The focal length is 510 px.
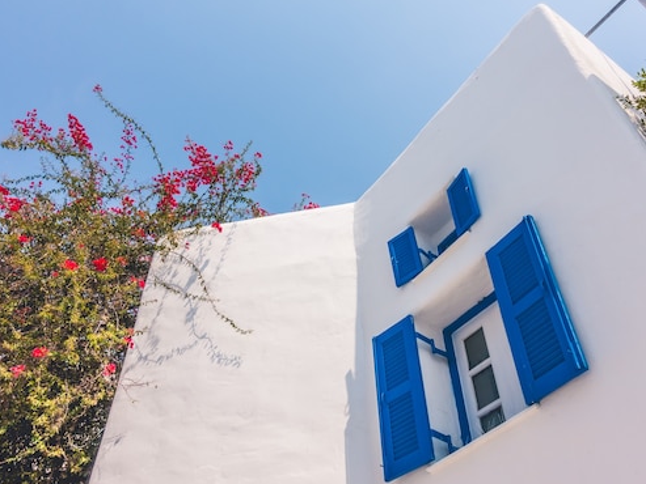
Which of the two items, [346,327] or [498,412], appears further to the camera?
[346,327]

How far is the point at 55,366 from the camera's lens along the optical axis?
5.49m

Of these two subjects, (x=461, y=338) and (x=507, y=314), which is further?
(x=461, y=338)

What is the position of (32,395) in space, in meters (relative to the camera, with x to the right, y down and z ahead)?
(-2.71, 1.44, 4.86)

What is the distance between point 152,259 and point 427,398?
4316 mm

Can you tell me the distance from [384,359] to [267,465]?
1450 millimetres

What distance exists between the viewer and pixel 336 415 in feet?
16.1

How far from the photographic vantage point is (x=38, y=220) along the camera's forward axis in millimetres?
6248

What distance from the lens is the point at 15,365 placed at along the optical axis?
512 cm

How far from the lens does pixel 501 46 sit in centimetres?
552

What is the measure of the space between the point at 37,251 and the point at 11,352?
1318mm

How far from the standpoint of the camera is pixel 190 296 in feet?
21.1

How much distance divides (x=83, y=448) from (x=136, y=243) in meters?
2.57

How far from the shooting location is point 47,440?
525 centimetres

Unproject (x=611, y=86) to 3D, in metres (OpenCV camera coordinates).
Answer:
(2.49, -1.34, 4.30)

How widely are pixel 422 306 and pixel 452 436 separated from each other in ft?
4.03

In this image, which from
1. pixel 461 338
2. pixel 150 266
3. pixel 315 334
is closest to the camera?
pixel 461 338

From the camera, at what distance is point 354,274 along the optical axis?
618 centimetres

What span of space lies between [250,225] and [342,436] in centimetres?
335

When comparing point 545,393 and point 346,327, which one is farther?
point 346,327

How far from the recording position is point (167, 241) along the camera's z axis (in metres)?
7.01

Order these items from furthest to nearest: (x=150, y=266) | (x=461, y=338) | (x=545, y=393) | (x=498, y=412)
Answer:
(x=150, y=266)
(x=461, y=338)
(x=498, y=412)
(x=545, y=393)

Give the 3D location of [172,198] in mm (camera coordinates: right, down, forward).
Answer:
(-2070, -605, 7124)
